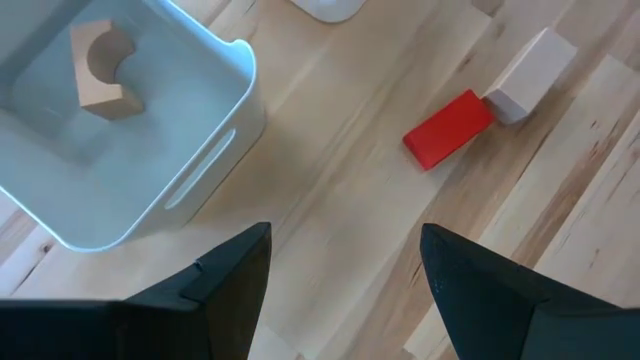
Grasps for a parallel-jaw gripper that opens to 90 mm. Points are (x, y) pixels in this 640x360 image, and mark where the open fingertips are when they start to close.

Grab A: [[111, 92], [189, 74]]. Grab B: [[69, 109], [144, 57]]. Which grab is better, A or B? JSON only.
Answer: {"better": "B", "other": "finger_hits_object"}

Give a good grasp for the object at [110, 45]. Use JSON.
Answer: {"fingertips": [[67, 78], [145, 67]]}

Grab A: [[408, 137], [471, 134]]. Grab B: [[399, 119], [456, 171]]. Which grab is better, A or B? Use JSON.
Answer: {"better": "B", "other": "too_narrow"}

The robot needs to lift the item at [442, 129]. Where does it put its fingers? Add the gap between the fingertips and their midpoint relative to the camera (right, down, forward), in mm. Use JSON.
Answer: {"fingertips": [[423, 105], [467, 159]], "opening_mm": 53, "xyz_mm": [93, -39, 246]}

